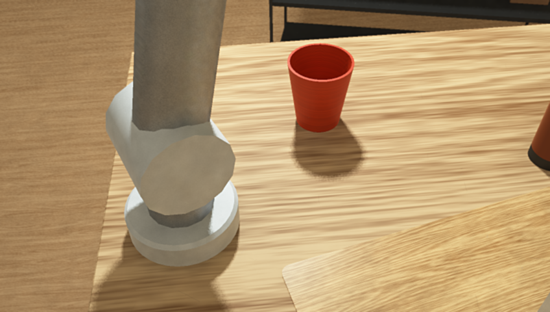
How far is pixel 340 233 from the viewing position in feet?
1.893

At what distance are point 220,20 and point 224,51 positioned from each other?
42.0cm

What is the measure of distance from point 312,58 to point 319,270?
0.284 metres

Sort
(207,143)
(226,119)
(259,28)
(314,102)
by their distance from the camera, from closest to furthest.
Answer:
(207,143), (314,102), (226,119), (259,28)

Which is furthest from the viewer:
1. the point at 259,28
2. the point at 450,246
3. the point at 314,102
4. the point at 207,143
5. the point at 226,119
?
the point at 259,28

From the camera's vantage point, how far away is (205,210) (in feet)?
1.793

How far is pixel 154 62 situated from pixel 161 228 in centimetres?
19.3

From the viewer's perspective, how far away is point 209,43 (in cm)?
42.0

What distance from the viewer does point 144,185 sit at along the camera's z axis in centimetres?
45.5

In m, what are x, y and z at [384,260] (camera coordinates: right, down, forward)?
(0.114, 0.109, 0.549)

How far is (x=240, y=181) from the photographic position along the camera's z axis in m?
0.634

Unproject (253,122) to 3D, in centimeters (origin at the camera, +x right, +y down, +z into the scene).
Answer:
(-2.9, -4.5, 71.1)

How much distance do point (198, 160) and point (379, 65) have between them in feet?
1.395

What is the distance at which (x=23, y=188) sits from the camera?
1.673 m

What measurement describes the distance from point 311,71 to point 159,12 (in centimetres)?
33.6

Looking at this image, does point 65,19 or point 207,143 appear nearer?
point 207,143

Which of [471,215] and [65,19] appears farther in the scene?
[65,19]

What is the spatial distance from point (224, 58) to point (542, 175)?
47.3 centimetres

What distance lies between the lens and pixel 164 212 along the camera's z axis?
488 millimetres

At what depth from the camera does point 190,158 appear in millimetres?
462

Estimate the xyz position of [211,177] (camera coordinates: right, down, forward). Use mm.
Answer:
(-59, 20, 491)
